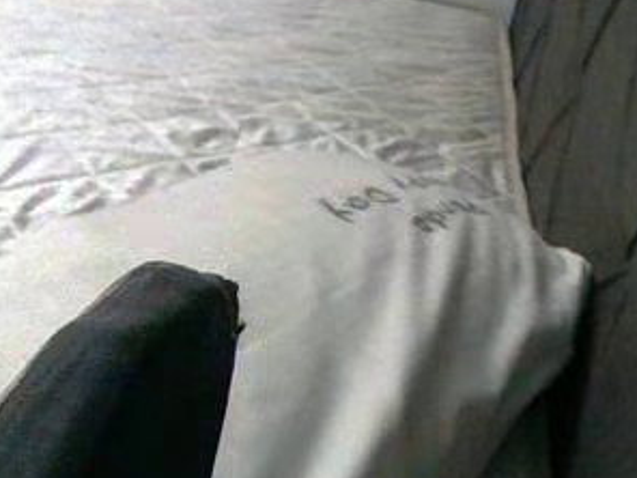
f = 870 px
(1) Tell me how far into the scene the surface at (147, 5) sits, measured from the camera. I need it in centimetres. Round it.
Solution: ~123 centimetres
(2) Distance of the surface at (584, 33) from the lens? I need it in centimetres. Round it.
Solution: ~77 centimetres
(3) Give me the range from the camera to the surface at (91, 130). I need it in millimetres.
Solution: ~934 millimetres
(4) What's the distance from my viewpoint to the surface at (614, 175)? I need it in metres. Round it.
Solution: ~0.58 metres
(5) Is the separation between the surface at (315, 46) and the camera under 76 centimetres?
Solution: no
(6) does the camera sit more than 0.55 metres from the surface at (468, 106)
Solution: yes
